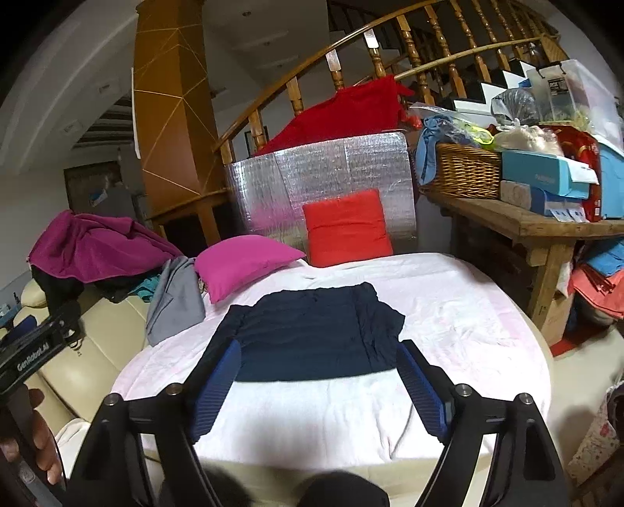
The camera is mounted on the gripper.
Farther one, pixel (x=521, y=240) or the pink pillow? Don't guess: give None if it isn't shown. Answer: the pink pillow
Can you tell how far the wicker basket is from the camera? Report lengths in metres. A rough figure will do. Don't guess: give None if it isn't shown. Answer: 0.71 m
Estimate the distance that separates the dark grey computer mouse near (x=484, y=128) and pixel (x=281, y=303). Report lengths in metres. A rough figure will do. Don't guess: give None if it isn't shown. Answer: None
Estimate how far from the lens the white bed sheet near (x=449, y=324) is. Report lengths in metres. A rough figure will do. Don't guess: give None if it isn't shown. Answer: 0.55 m
What is the distance between the camera and the red cushion? Report lengths in metres. A rough figure will do. Don't guess: give None if it isn't shown. Answer: 1.15 m
